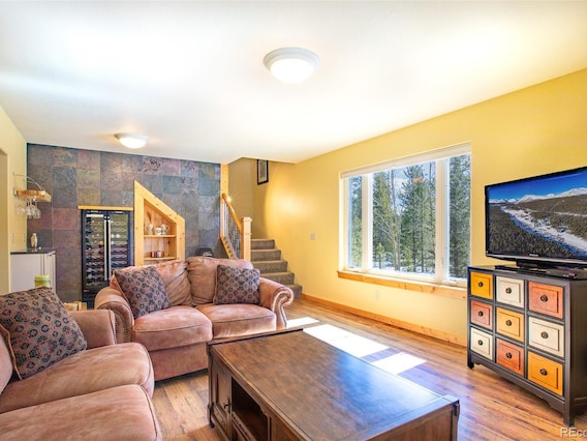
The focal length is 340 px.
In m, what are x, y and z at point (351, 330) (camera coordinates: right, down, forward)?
(0.70, 1.31, 4.09)

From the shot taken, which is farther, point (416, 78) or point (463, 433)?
point (416, 78)

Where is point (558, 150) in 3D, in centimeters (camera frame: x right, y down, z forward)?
(222, -58, 285)

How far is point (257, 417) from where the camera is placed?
183 centimetres

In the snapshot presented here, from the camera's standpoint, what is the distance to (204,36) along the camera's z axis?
2.22m

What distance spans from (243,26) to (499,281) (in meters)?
2.63

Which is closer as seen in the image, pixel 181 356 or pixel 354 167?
pixel 181 356

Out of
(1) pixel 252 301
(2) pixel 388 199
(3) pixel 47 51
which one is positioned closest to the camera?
(3) pixel 47 51

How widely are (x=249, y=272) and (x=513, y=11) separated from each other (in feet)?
9.66

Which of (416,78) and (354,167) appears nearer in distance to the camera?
(416,78)

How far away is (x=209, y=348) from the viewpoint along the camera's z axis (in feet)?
7.18

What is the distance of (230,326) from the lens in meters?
3.01

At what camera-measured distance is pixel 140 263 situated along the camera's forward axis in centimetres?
582

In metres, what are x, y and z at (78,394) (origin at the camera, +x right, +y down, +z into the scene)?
(-1.00, 0.81, 1.61)

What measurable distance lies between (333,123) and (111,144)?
3.42 meters

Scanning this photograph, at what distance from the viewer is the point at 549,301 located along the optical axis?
7.53ft

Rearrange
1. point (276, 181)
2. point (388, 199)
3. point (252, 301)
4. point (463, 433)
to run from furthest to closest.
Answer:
point (276, 181), point (388, 199), point (252, 301), point (463, 433)

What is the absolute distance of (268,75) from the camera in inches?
109

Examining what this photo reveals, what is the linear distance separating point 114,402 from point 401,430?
1186 millimetres

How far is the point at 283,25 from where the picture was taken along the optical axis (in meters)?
2.10

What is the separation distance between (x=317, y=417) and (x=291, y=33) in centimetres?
213

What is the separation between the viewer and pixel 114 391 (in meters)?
1.57

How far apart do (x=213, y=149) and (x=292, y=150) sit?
4.14 feet
